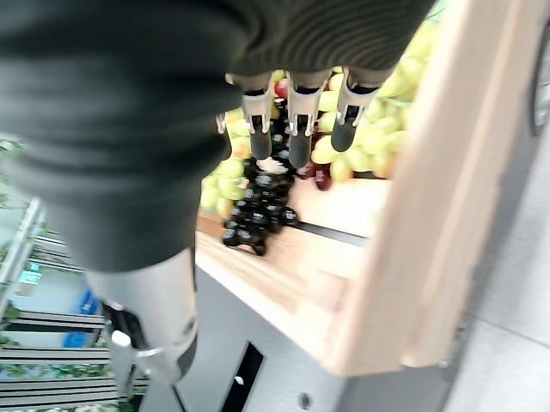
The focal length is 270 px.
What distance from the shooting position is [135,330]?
0.07m

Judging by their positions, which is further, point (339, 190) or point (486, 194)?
point (339, 190)

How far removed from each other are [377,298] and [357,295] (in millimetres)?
15

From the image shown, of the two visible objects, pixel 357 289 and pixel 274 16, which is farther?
pixel 357 289

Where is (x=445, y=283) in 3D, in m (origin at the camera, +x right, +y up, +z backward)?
(0.128, -0.045, -0.190)

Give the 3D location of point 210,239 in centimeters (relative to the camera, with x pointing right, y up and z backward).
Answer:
(-7.0, -2.9, -37.2)

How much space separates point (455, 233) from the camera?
18.1cm

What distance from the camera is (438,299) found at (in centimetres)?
19.1

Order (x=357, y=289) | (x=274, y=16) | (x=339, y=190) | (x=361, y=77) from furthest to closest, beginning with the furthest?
(x=339, y=190)
(x=357, y=289)
(x=361, y=77)
(x=274, y=16)

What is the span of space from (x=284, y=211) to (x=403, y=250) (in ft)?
0.63

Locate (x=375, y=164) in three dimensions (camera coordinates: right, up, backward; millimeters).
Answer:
(110, 53, -263)

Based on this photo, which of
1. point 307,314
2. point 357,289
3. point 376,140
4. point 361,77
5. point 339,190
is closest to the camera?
point 361,77

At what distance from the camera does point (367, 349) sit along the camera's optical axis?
0.16 m

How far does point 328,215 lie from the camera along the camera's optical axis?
1.004 feet

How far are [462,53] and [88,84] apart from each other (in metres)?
0.18

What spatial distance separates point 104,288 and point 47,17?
0.178 feet

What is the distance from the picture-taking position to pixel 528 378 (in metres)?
0.44

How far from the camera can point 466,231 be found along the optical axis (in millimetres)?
188

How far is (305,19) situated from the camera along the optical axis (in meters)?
0.06

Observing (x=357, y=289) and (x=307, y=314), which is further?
(x=307, y=314)

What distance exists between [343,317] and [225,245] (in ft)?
0.70

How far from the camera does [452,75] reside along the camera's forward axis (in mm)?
145

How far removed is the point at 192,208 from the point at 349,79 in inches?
3.25
